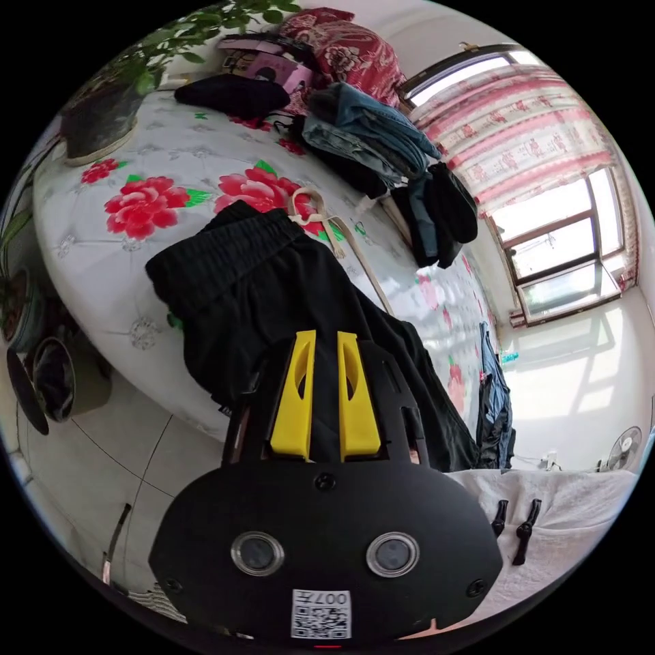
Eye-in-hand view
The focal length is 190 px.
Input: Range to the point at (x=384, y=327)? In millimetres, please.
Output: 295 millimetres
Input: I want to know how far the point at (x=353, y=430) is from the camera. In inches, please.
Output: 2.6 inches
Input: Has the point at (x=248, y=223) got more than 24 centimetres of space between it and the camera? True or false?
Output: false
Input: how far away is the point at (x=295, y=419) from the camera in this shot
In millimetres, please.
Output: 69 millimetres
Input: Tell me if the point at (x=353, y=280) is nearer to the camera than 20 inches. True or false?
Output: true
